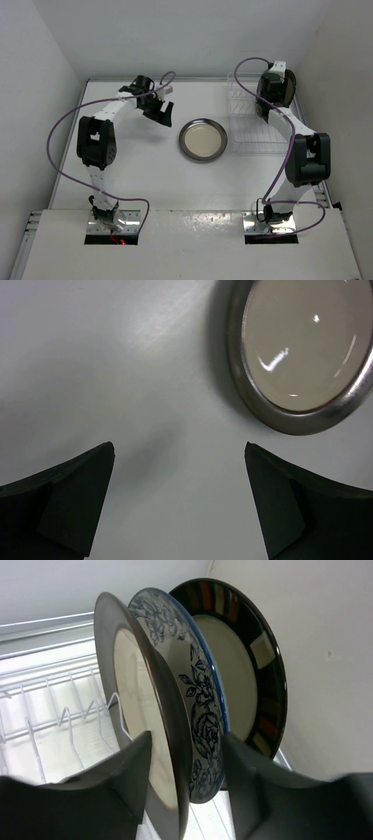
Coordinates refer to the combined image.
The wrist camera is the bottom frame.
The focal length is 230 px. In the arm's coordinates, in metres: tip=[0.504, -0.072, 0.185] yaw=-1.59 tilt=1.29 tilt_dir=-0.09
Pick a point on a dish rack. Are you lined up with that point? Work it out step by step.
Dish rack: pixel (52, 712)
Going straight down, the gripper lands at: (157, 775)
Error right in the image ≈ -0.153 m
Error up in the image ≈ 0.083 m
Image right, in the arm's axes = (cos(yaw), sin(yaw)) = (cos(-1.59), sin(-1.59)) = (-0.019, -1.000)
Image up, in the arm's axes = (-sin(yaw), cos(yaw)) = (1.000, -0.019)
Move = error right · image right + error up · image up = -0.153 · (-0.019, -1.000) + 0.083 · (1.000, -0.019) = (0.086, 0.151) m
Target = tip + move = (0.504, -0.072) + (0.086, 0.151) = (0.590, 0.079) m
Distance to move = √(0.086² + 0.151²) = 0.174 m
Lined up (within 0.02 m)? 0.174 ≥ 0.02, so no
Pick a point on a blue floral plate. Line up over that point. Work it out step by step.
Blue floral plate: pixel (198, 694)
Going straight down, the gripper lands at: (157, 775)
Error right in the image ≈ 0.018 m
Error up in the image ≈ 0.048 m
Image right, in the arm's axes = (cos(yaw), sin(yaw)) = (cos(-1.59), sin(-1.59)) = (-0.019, -1.000)
Image up, in the arm's axes = (-sin(yaw), cos(yaw)) = (1.000, -0.019)
Move = error right · image right + error up · image up = 0.018 · (-0.019, -1.000) + 0.048 · (1.000, -0.019) = (0.048, -0.019) m
Target = tip + move = (0.504, -0.072) + (0.048, -0.019) = (0.552, -0.091) m
Distance to move = √(0.048² + (-0.019)²) = 0.052 m
Already lined up (within 0.02 m)? 0.052 ≥ 0.02, so no
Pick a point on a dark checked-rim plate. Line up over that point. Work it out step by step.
Dark checked-rim plate: pixel (233, 676)
Going straight down, the gripper lands at: (157, 775)
Error right in the image ≈ 0.054 m
Error up in the image ≈ 0.072 m
Image right, in the arm's axes = (cos(yaw), sin(yaw)) = (cos(-1.59), sin(-1.59)) = (-0.019, -1.000)
Image up, in the arm's axes = (-sin(yaw), cos(yaw)) = (1.000, -0.019)
Move = error right · image right + error up · image up = 0.054 · (-0.019, -1.000) + 0.072 · (1.000, -0.019) = (0.071, -0.055) m
Target = tip + move = (0.504, -0.072) + (0.071, -0.055) = (0.575, -0.127) m
Distance to move = √(0.071² + (-0.055)²) = 0.090 m
Already lined up (within 0.02 m)? 0.090 ≥ 0.02, so no
